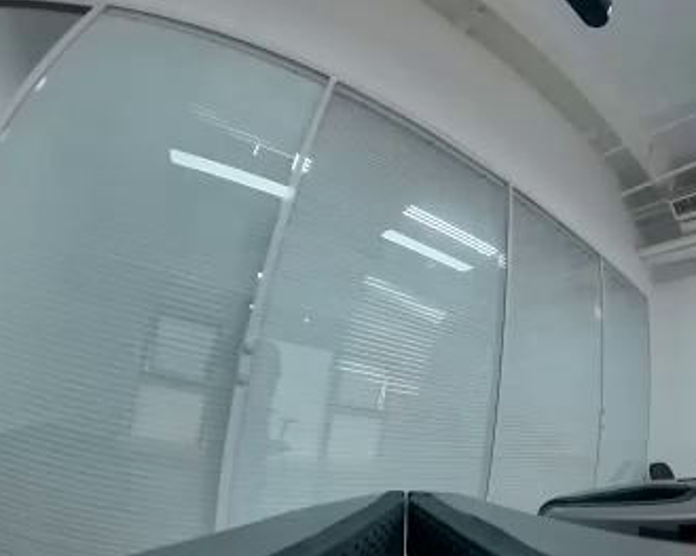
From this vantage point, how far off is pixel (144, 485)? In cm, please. It's roughly 76.2 centimetres from the lens.
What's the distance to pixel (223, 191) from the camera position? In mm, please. Looks like 1100 millimetres.
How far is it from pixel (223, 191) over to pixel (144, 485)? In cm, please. About 95.9 centimetres, straight-line.
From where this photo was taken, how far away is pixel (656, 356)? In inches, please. Roughly 90.7 inches from the viewpoint.
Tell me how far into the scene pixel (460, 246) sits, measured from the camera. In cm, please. Roughly 147.7 centimetres.
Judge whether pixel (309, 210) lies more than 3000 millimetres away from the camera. no
